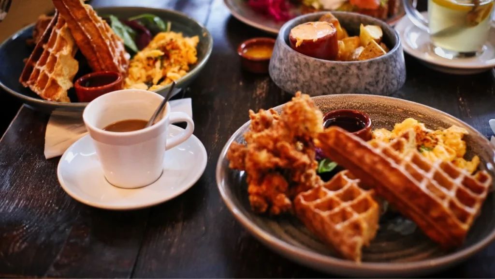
Q: Tell me which of the speckled stone bowl at pixel [336, 71] and the fried chicken piece at pixel [280, 154] sits nearer to the lens.
A: the fried chicken piece
Q: Tell me which of the waffle at pixel [412, 182] and the white espresso cup at pixel [133, 145] sits nearer to the lens.
A: the waffle
Q: Tell me which of the spot at pixel [447, 3] and the spot at pixel [21, 192] sits nearer to the lens.
A: the spot at pixel [21, 192]
